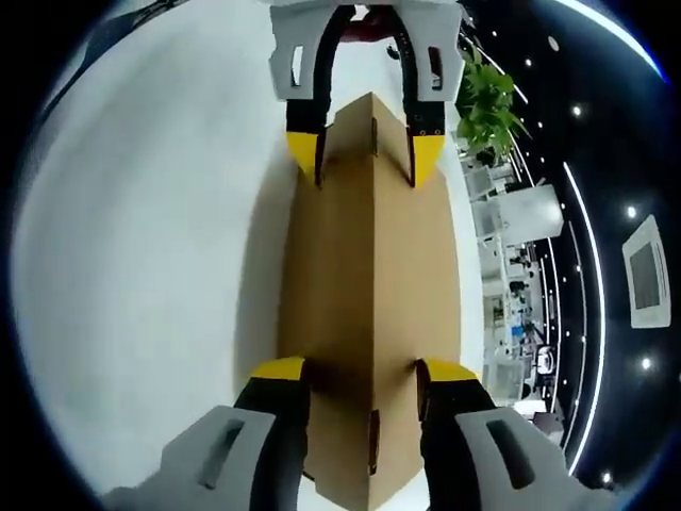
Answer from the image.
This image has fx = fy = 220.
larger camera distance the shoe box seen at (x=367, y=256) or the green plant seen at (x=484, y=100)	the green plant
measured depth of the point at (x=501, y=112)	16.6 inches
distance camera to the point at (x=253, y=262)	5.9 inches
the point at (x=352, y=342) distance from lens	3.9 inches
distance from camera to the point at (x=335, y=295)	4.5 inches
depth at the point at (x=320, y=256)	5.3 inches
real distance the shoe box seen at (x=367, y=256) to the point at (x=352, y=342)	1.7 inches
